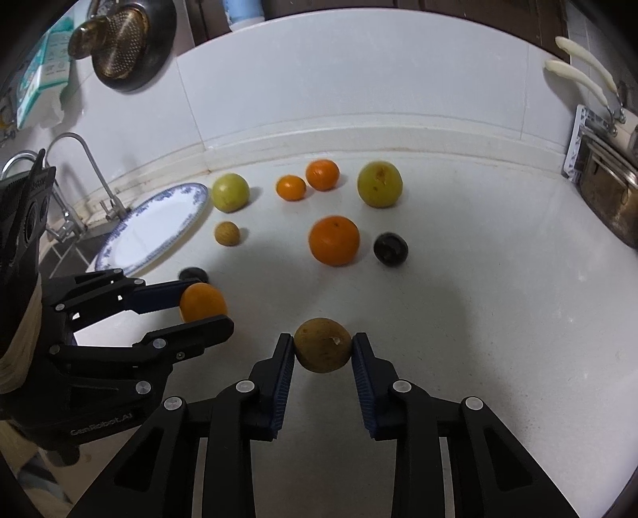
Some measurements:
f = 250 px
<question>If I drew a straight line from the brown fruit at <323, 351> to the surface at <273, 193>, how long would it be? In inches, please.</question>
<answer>approx. 9.8 in</answer>
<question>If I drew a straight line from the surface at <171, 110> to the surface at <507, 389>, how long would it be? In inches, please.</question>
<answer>approx. 23.0 in</answer>
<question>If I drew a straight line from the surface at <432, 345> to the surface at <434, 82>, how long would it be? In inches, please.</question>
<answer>approx. 14.4 in</answer>
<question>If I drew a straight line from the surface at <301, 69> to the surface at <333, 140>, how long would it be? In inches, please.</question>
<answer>approx. 5.1 in</answer>
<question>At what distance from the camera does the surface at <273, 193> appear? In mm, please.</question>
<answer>approx. 302 mm</answer>
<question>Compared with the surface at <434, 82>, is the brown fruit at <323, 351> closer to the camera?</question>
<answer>yes</answer>
